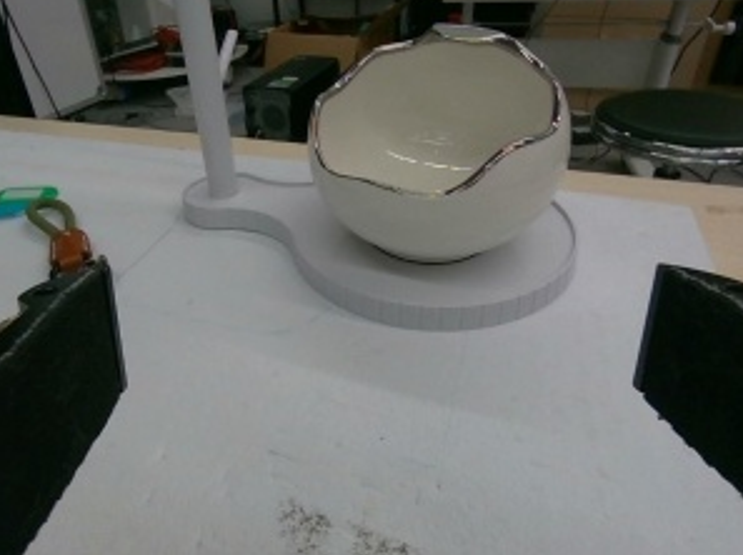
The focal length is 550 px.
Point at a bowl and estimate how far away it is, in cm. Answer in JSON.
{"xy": [439, 123], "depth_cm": 32.9}
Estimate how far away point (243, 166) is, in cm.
44.6
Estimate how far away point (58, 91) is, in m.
2.23
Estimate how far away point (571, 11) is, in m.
1.99
